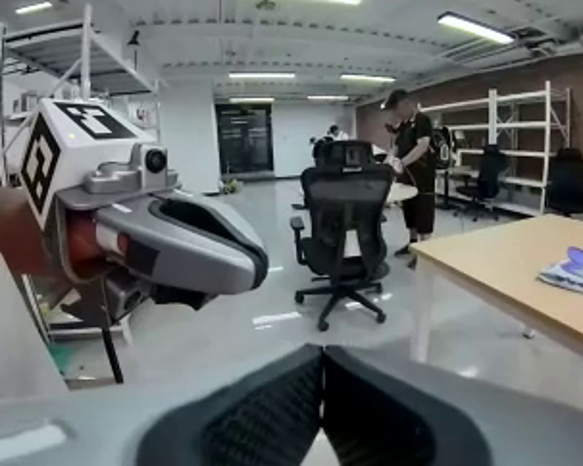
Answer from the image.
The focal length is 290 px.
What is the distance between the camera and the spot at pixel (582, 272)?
0.60m
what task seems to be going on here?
it's not clear, but a pair of grippers is being held up in a workroom, not holding anything yet.
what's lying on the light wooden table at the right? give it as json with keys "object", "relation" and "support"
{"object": "purple and whitish item", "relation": "on", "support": "light wooden table"}
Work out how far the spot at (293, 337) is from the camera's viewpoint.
1.88m
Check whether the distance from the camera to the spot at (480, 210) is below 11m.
yes
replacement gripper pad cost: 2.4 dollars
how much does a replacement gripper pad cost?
a replacement gripper pad costs 2.4 dollars.
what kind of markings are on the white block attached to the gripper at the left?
black and white square tag markers
